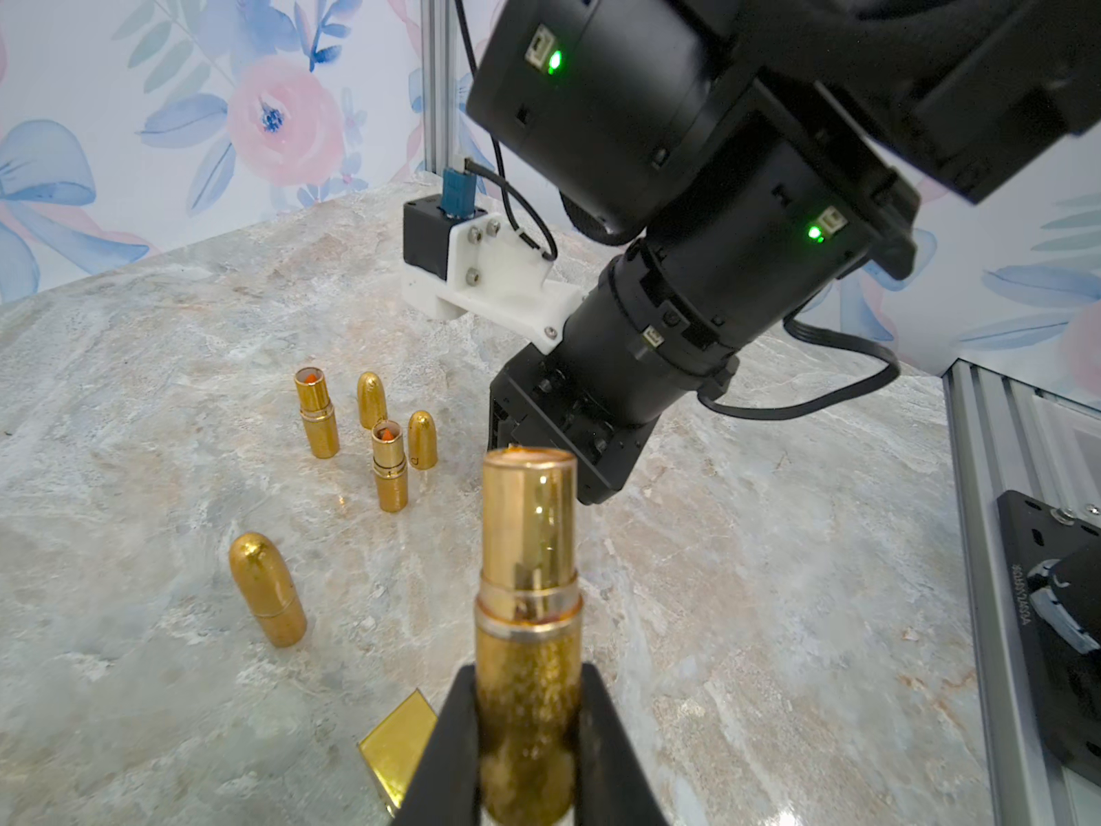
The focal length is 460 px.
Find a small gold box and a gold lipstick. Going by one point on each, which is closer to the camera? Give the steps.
Small gold box: pixel (393, 747), depth ≈ 14.3 cm
Gold lipstick: pixel (531, 761), depth ≈ 6.7 cm
Comparison: 6.7 < 14.3
Answer: gold lipstick
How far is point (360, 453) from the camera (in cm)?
31.7
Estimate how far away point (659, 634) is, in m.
0.256
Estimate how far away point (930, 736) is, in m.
0.238
